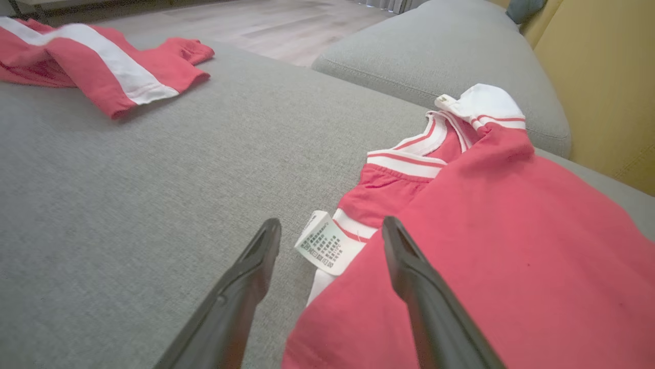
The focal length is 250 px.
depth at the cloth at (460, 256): 14cm
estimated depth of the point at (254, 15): 199cm
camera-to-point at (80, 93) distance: 24cm
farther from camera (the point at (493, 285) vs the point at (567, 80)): the point at (567, 80)
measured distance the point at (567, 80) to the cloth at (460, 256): 81cm
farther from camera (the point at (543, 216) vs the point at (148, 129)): the point at (148, 129)
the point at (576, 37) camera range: 68cm
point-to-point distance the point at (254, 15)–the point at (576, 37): 212cm
